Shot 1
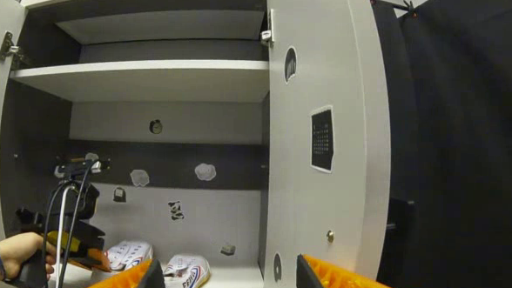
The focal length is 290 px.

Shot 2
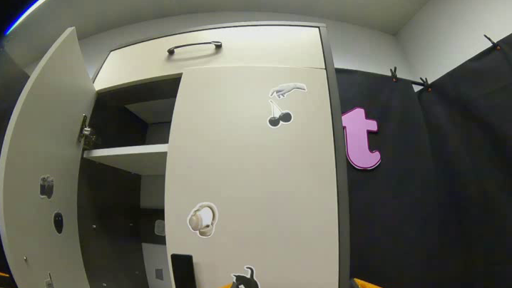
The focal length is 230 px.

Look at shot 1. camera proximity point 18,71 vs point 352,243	Point 352,243
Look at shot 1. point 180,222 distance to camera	61.1 centimetres
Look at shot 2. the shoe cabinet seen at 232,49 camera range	43.0 centimetres
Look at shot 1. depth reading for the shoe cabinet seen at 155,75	40.5 centimetres
